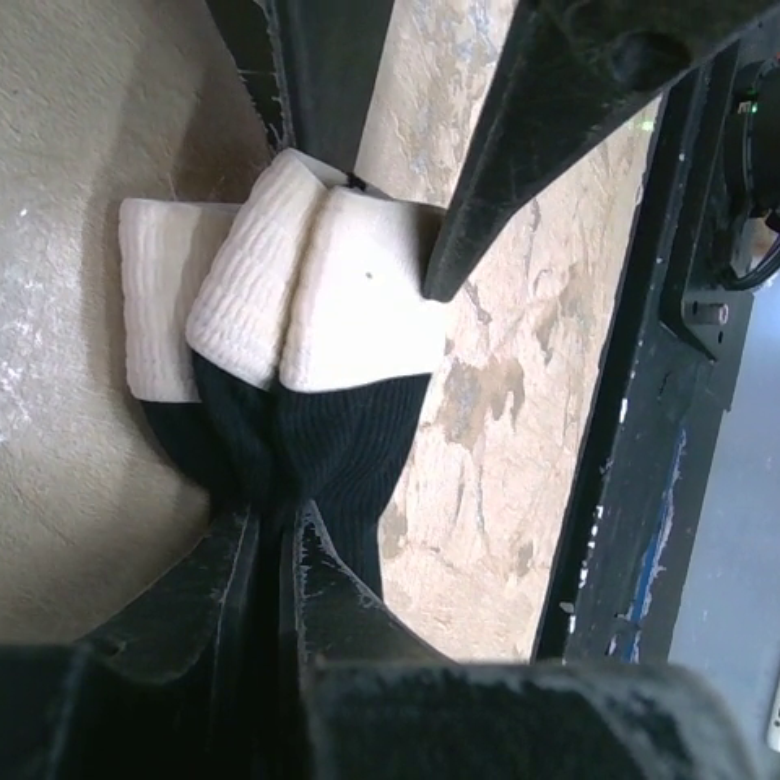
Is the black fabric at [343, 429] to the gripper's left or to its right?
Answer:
right
